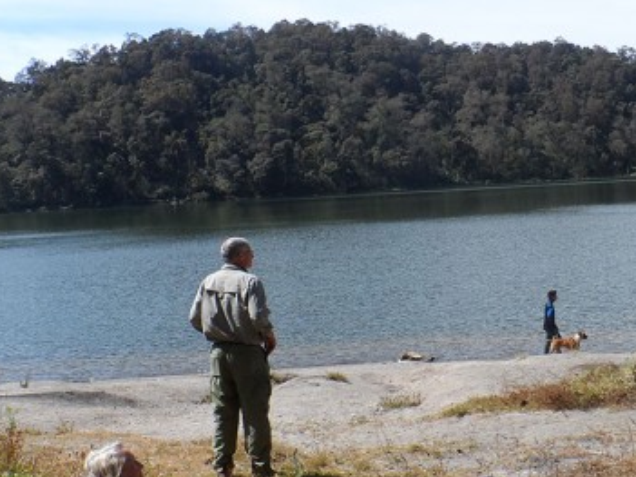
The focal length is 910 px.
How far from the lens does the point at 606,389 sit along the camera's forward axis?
1170 cm

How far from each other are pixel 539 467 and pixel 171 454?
380 centimetres

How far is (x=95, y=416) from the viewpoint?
46.8 feet

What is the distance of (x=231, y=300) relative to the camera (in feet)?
24.8

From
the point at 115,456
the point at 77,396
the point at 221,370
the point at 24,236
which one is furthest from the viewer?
the point at 24,236

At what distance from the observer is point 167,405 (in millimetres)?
16587

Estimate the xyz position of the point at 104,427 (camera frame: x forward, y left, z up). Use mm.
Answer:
(12969, 2872, -2570)

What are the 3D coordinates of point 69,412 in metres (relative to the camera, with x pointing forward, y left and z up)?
(14.73, 3.78, -2.68)

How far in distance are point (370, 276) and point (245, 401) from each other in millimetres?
30500

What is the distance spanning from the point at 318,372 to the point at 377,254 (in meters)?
27.0

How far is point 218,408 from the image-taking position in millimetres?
7925

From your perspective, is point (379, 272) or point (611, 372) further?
point (379, 272)

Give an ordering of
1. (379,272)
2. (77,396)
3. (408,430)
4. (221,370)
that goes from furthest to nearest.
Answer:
(379,272)
(77,396)
(408,430)
(221,370)

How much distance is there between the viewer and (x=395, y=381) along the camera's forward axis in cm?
1759

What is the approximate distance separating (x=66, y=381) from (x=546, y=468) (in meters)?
17.0

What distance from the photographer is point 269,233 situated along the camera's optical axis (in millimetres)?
64753

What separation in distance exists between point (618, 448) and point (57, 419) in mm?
8403

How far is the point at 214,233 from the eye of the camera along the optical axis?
68173mm

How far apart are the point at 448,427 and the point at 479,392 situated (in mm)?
3157

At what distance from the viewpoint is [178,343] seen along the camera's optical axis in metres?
27.4

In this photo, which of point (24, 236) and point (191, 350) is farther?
point (24, 236)

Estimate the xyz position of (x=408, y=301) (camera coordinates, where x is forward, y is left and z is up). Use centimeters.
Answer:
(3133, -316, -221)

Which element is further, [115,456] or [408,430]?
[408,430]
